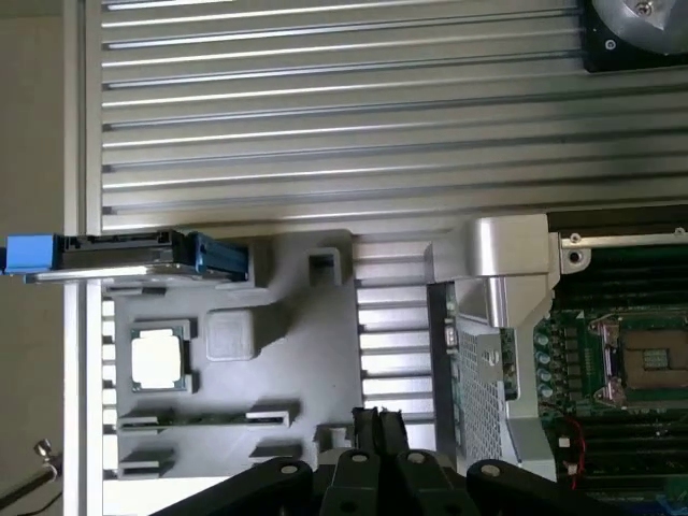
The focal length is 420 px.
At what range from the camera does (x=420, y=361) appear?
370 millimetres

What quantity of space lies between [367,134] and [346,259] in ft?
0.39

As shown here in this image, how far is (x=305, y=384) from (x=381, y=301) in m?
0.10

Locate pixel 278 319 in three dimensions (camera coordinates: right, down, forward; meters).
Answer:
(-0.053, 0.047, 0.350)

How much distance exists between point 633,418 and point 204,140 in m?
0.44

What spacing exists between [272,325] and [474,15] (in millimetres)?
339

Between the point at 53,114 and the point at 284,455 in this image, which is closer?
the point at 284,455

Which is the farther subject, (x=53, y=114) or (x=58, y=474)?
(x=53, y=114)

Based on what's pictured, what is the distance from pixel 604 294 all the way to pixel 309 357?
25.4 centimetres

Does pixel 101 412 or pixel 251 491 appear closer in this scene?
pixel 251 491

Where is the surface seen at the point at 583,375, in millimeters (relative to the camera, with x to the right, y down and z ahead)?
(198, 93, 346)

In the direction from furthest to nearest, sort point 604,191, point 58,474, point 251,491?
point 58,474, point 604,191, point 251,491

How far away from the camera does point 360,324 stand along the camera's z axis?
14.80 inches

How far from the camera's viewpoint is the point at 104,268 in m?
0.23

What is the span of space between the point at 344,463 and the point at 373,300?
276 mm

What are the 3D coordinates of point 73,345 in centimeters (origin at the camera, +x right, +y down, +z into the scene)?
(-24.8, 7.6, 38.5)

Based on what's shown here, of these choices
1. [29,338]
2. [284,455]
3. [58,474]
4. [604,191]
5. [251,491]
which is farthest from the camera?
[29,338]

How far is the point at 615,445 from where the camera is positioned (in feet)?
1.10

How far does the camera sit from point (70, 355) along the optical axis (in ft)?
1.26

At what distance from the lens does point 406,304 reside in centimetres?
37.5

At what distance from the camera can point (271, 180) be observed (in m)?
0.39

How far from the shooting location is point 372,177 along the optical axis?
0.39 meters

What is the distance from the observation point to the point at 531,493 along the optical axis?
0.09 m
